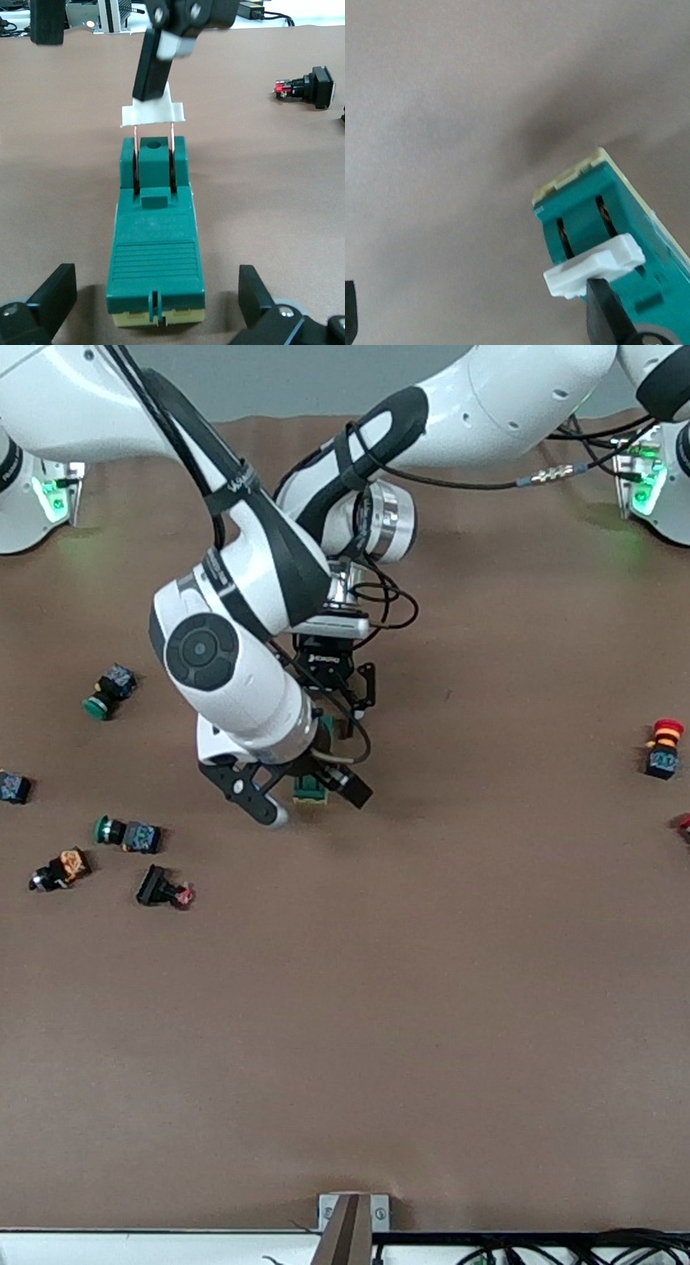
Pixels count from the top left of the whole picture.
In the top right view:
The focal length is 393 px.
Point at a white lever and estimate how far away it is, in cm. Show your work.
Location: (596, 264)
Edges: (549, 291), (638, 246)
Span in the image = √((638 − 549)² + (291 − 246)²) = 100 px
Real span ≈ 4.1 cm
Depth = focal length × real span ÷ span in the image = 393 × 4.1 ÷ 100 = 16.1 cm
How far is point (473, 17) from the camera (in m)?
0.190
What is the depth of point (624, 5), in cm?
17.5
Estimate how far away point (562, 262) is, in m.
0.171
